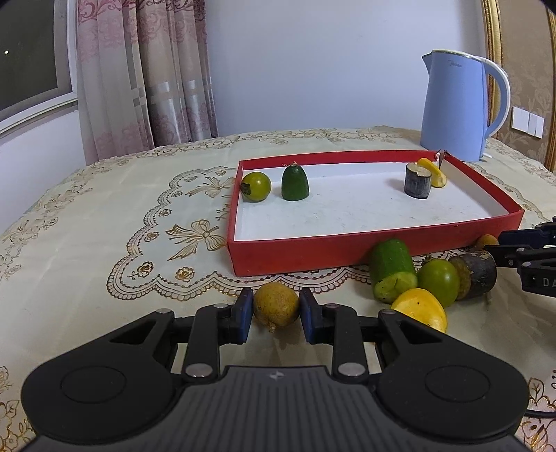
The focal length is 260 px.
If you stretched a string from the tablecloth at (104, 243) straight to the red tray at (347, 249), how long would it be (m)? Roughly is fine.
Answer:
0.27 metres.
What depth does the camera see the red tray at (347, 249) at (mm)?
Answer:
190 millimetres.
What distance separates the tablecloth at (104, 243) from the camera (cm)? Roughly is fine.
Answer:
26 centimetres.
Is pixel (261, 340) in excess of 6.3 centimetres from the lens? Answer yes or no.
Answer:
Yes.
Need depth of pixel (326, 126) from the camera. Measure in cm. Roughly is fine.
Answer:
118 centimetres.
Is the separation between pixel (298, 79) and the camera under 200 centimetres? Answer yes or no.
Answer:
Yes.
